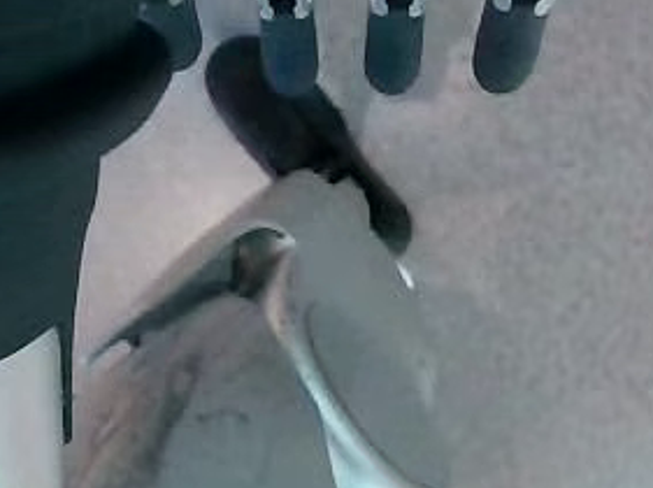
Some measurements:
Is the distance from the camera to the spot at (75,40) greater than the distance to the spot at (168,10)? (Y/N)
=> N
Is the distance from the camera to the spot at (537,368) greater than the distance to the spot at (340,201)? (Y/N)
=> Y
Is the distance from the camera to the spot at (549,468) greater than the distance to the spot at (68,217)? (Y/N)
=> Y
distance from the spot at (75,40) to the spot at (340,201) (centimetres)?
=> That's roughly 20.1 centimetres.
